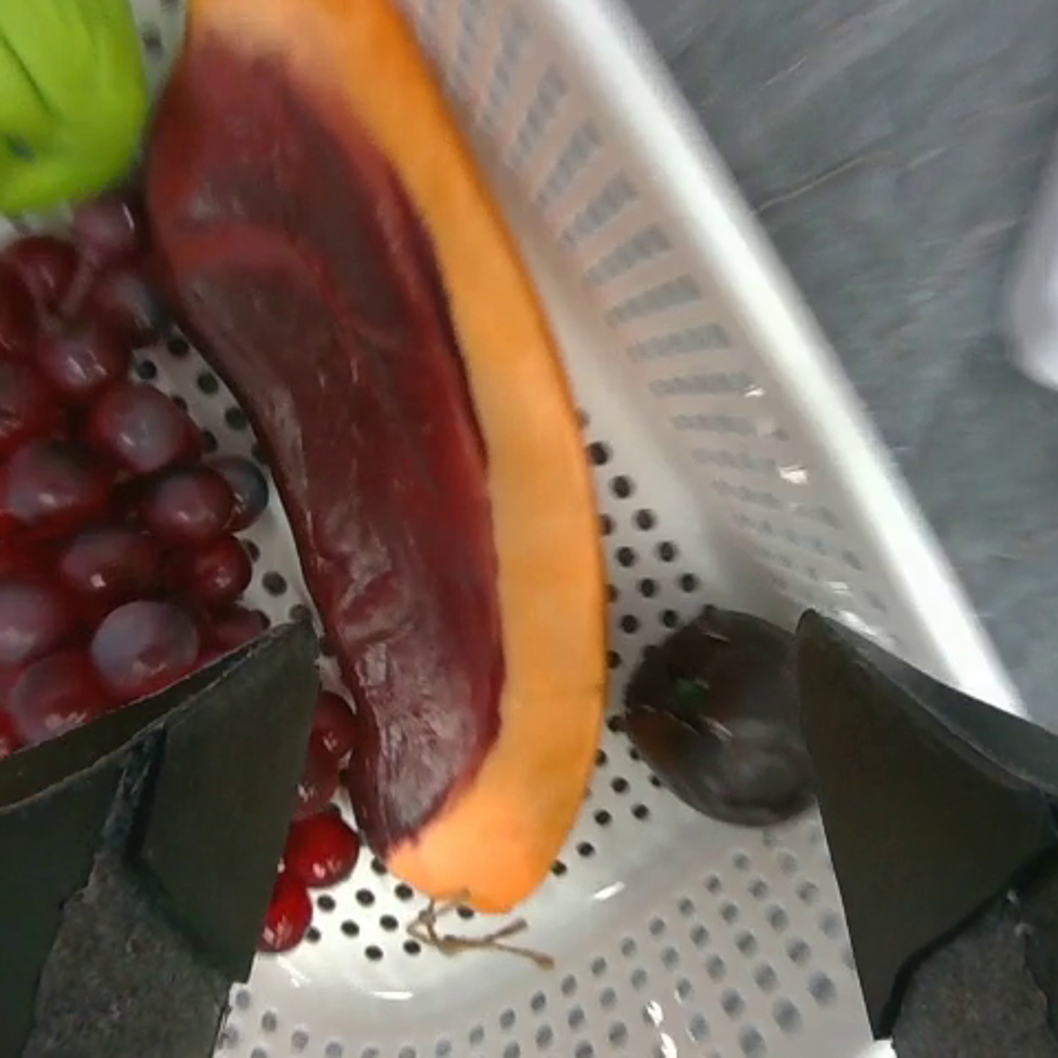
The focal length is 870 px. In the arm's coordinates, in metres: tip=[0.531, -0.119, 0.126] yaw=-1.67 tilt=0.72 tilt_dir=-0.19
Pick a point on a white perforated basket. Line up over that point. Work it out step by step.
White perforated basket: pixel (695, 937)
Where the gripper would land: (533, 556)
Error right in the image ≈ 0.047 m
Error up in the image ≈ -0.115 m
Image right, in the arm's axes = (cos(yaw), sin(yaw)) = (cos(-1.67), sin(-1.67)) = (-0.099, -0.995)
Image up, in the arm's axes = (-sin(yaw), cos(yaw)) = (0.995, -0.099)
Move = error right × image right + error up × image up = 0.047 × (-0.099, -0.995) + (-0.115) × (0.995, -0.099) = (-0.119, -0.035) m
Goal = tip + move = (0.531, -0.119) + (-0.119, -0.035) = (0.412, -0.154) m
Length of the move = √((-0.119)² + (-0.035)²) = 0.124 m
Lined up before the move (within 0.02 m)? 0.124 ≥ 0.02, so no
